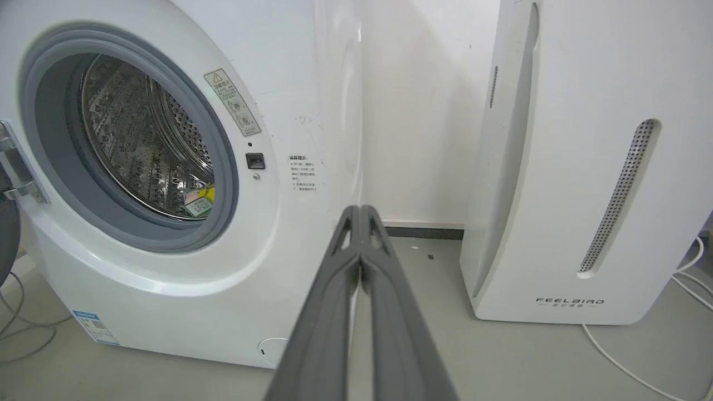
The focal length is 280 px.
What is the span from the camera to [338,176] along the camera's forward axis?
396mm

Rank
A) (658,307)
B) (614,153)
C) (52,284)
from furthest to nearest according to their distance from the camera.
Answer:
(658,307) → (52,284) → (614,153)

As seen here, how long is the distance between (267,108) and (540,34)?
0.385 metres

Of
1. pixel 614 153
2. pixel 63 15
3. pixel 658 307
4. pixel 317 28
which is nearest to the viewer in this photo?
pixel 317 28

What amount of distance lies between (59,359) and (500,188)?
42.84 inches

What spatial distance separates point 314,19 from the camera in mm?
262

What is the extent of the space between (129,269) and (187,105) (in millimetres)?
368

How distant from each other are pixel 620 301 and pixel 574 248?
0.211 meters

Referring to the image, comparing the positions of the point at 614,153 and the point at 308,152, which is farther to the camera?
the point at 614,153

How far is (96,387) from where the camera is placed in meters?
0.562

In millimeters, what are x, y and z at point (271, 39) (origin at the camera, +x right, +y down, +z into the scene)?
(-84, -159, 273)

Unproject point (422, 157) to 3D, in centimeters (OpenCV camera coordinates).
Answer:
(20.7, -12.4, 84.9)

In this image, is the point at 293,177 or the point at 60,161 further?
the point at 60,161

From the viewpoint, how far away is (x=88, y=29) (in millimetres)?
311

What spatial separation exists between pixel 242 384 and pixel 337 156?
53.0cm

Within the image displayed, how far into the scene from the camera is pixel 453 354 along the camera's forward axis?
0.607 m

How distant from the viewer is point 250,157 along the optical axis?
1.173 feet

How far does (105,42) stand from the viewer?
311 millimetres

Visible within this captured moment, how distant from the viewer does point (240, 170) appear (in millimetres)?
371

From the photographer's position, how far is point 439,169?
0.856m

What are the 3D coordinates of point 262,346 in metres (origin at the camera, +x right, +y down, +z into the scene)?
(-0.180, 0.290, 0.527)

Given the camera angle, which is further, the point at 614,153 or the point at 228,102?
the point at 614,153

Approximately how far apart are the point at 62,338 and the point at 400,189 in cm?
102.7
